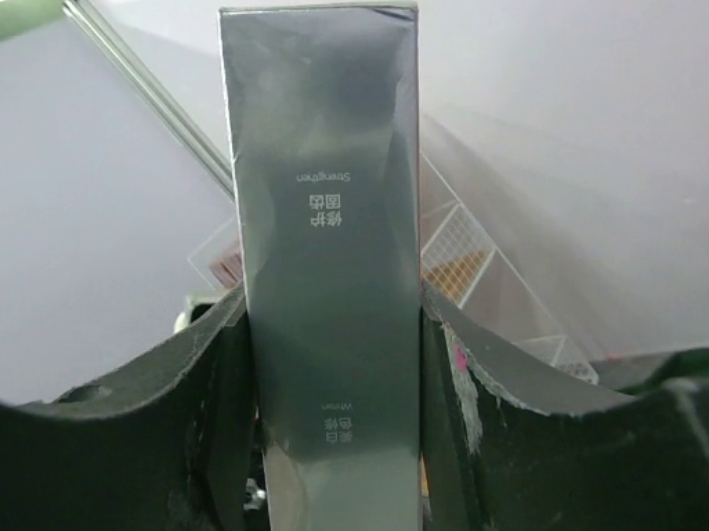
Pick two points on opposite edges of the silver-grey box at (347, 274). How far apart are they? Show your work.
Actual size ~ 3.6 cm
Edges: (245, 276), (420, 274)
Size in the image = sqrt((420 - 245)**2 + (276 - 274)**2) = 175 px
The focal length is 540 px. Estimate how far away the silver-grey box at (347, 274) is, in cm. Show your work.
Depth = focal length * actual size / size in the image = 540 * 3.6 / 175 = 11.1 cm
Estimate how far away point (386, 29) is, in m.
0.101
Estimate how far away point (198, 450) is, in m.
0.078
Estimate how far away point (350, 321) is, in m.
0.114
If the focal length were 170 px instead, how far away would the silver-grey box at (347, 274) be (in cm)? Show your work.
Depth = focal length * actual size / size in the image = 170 * 3.6 / 175 = 3.5 cm
